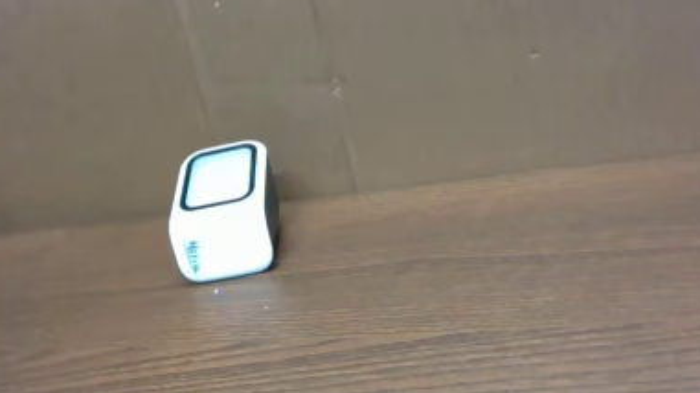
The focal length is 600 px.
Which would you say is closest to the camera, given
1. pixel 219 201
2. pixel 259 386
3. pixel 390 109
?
pixel 259 386

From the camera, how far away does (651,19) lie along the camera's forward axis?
52.9cm

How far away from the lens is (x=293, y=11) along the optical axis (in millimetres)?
588

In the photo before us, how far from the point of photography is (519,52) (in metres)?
0.562

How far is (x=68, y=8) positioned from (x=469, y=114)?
17.28 inches

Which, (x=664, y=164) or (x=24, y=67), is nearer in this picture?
(x=664, y=164)

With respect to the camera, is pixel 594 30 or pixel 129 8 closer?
pixel 594 30

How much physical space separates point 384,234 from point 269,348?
17.2 cm

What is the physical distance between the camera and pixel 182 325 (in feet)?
1.559

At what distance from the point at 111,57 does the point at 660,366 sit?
592mm

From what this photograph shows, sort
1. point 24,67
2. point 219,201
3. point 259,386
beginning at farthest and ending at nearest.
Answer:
point 24,67 → point 219,201 → point 259,386

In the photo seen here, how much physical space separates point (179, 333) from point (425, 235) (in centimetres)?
22.6

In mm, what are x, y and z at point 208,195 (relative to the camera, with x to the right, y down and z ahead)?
(-130, 0, 542)

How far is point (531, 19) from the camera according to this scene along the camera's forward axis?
1.797 feet

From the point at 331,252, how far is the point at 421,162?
15.5 cm

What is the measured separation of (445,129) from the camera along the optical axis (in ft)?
1.995

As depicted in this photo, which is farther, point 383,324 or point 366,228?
point 366,228

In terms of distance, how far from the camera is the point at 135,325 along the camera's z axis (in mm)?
491

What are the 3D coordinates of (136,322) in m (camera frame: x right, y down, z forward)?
(-0.183, 0.108, 0.497)

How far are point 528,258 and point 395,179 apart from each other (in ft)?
0.697

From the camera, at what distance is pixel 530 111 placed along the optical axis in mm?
584

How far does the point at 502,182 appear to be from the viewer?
597 millimetres

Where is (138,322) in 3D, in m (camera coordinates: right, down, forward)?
(-0.181, 0.108, 0.496)
